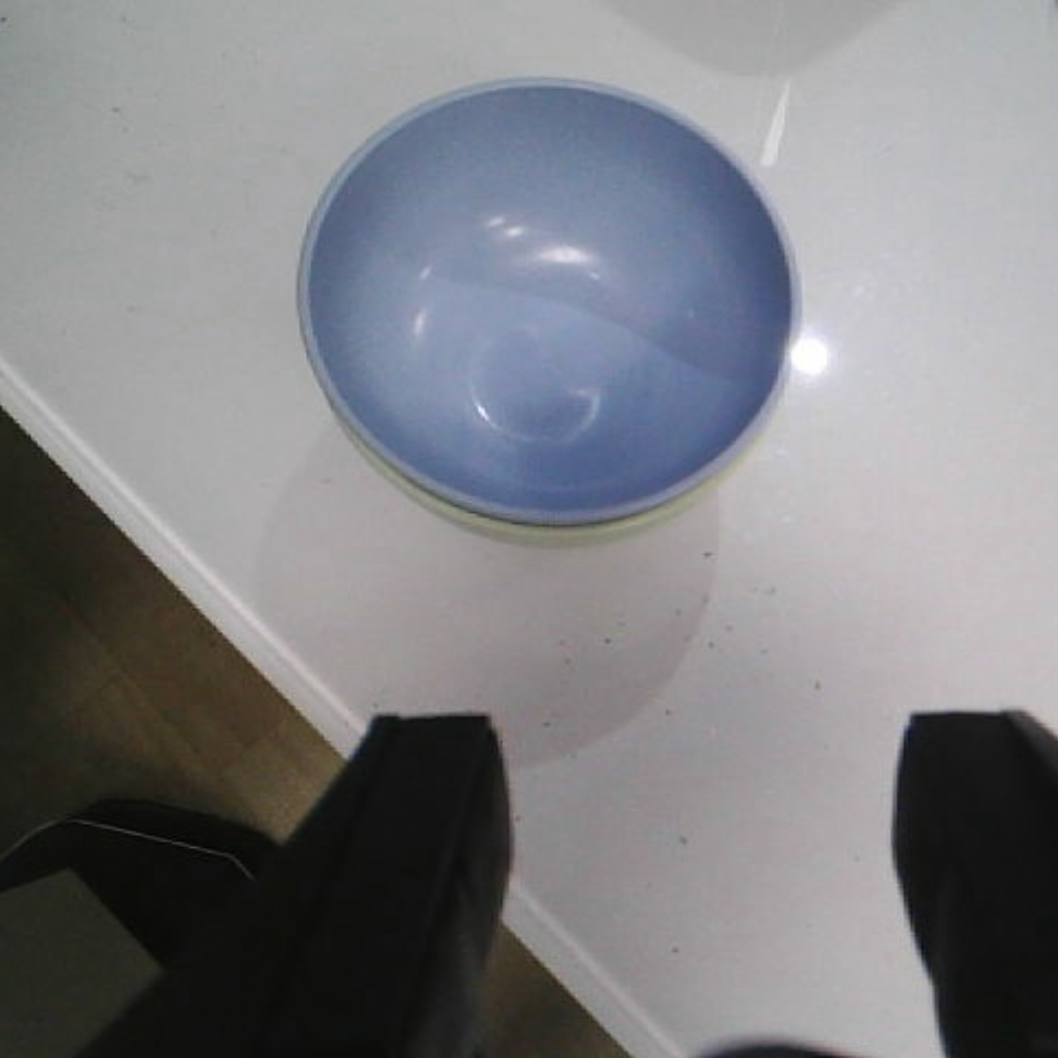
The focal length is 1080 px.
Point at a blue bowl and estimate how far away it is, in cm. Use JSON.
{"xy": [547, 303], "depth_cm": 35.5}
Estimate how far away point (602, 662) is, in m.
0.33
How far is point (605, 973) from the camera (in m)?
0.30
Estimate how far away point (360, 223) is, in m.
0.31
